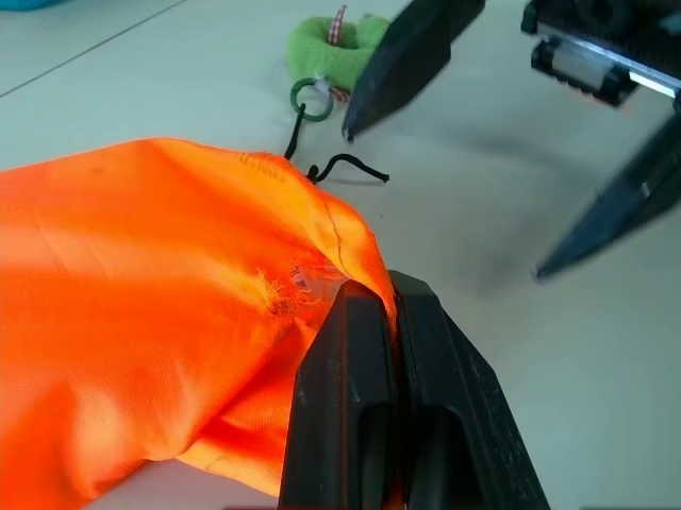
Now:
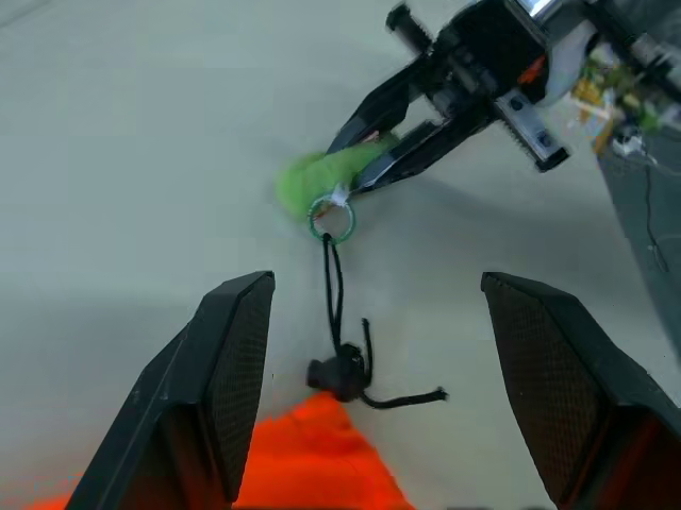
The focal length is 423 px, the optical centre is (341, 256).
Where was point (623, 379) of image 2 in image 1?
on the gripper
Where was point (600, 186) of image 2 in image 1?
out of view
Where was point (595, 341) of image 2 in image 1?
on the gripper
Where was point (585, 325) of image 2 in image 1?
on the gripper
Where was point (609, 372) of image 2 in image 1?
on the gripper
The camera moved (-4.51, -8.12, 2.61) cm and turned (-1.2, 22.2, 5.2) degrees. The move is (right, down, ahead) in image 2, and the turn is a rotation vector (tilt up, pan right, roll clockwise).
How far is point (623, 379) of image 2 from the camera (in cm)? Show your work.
Same point in image 1: it moves with the camera, so can't triangulate
Depth by eye ~ 6.1 cm
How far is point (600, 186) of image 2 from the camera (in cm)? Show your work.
Same point in image 1: out of view, so can't triangulate
Depth by eye ~ 30.3 cm
